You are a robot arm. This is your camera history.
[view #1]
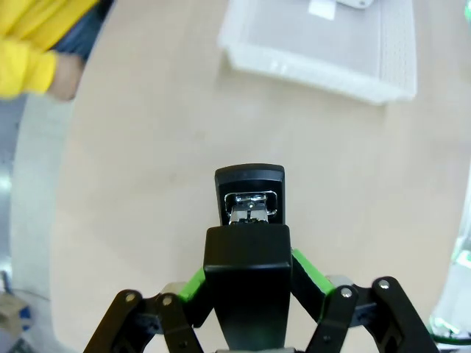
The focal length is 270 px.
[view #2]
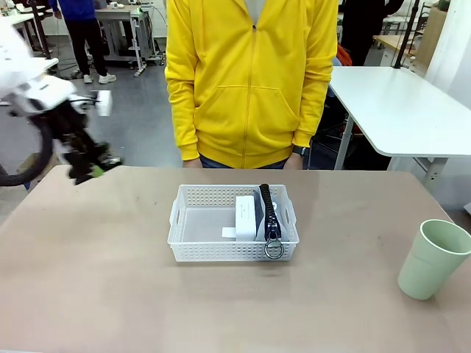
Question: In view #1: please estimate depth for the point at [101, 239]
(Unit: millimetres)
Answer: I'd say 323 millimetres.

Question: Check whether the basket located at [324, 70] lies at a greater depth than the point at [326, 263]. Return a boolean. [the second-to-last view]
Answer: false

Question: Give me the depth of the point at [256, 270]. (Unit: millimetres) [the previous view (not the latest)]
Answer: 95 millimetres.

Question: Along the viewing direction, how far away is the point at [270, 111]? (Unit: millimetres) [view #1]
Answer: It's 313 millimetres away.

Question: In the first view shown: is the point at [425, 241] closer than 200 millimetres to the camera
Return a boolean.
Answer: false

